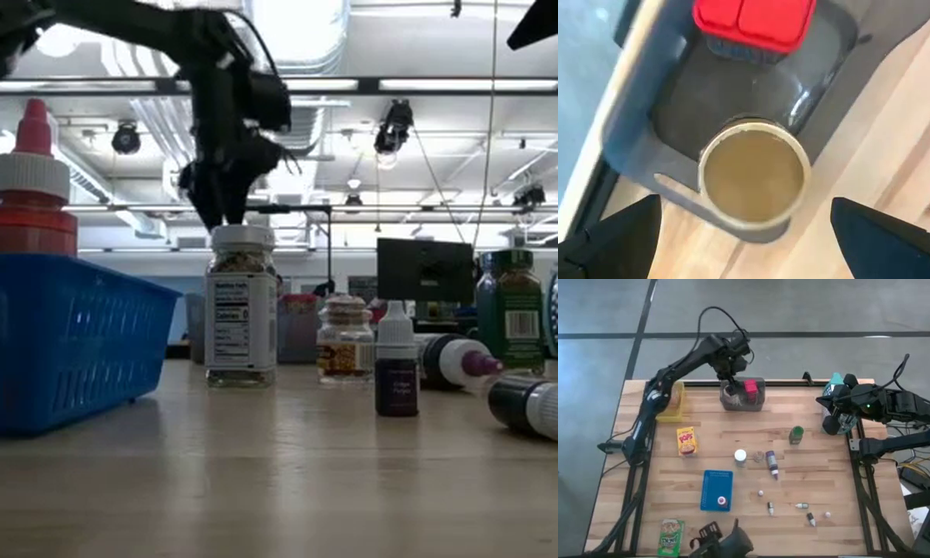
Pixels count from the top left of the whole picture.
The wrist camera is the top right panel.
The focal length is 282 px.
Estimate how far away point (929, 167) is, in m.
0.255
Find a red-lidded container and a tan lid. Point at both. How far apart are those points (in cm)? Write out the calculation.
Red-lidded container: at (754, 21), depth: about 15.7 cm
Tan lid: at (754, 177), depth: about 14.9 cm
Difference across the image: about 8.7 cm
Depth difference = 15.7 - 14.9 = 0.8 cm
Distance = sqrt(difference across the image^2 + depth difference^2) = sqrt(8.7^2 + 0.8^2) = 8.7 cm
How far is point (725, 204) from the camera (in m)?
0.152
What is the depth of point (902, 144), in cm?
25.2
